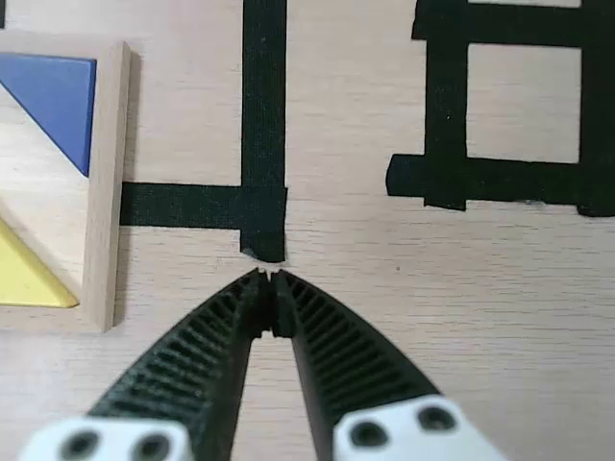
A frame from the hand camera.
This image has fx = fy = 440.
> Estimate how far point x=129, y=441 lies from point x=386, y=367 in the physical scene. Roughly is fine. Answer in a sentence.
The distance is about 5 cm.
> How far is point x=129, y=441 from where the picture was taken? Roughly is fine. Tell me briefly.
7 cm, roughly.
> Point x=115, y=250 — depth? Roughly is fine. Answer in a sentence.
The depth is 18 cm.
